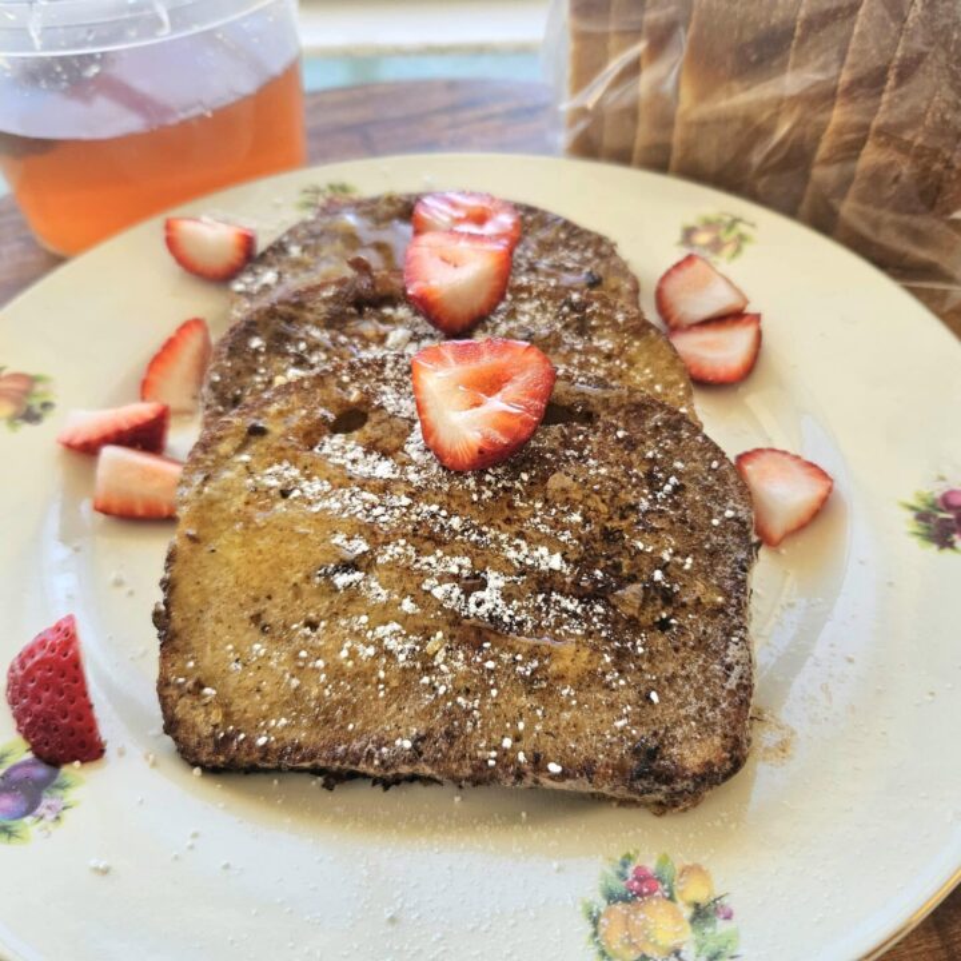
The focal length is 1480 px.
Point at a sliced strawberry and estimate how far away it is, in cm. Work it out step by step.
Pixel: (54, 697)
Endpoints: (43, 631), (66, 762)
Apparent size = sqrt((66 - 43)**2 + (762 - 631)**2) = 133 px
Actual size ~ 2.5 cm
Distance from the camera = focal length * actual size / apparent size = 1480 * 2.5 / 133 = 27.8 cm
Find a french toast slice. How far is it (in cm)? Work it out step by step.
Pixel: (459, 594)
Endpoints: (166, 573), (742, 621)
Apparent size = sqrt((742 - 166)**2 + (621 - 573)**2) = 578 px
Actual size ~ 11.2 cm
Distance from the camera = focal length * actual size / apparent size = 1480 * 11.2 / 578 = 28.7 cm
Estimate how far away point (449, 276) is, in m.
0.334
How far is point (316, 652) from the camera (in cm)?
28.1
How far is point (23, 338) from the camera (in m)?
0.355
